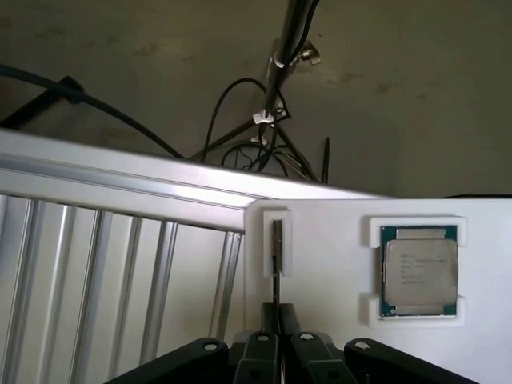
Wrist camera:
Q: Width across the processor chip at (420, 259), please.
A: That'd be about 1.7 inches.
